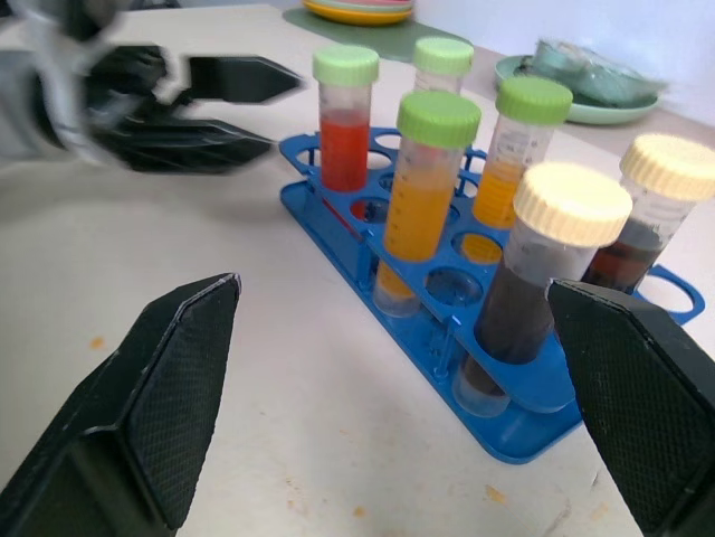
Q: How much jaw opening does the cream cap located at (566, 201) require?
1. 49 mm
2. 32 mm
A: 2
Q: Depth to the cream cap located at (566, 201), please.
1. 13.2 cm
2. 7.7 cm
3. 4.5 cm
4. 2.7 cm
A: 1
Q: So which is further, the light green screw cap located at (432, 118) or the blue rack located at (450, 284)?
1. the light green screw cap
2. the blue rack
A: 2
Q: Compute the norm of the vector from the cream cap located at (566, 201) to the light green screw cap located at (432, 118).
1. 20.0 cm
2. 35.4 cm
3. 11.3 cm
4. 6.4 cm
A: 4
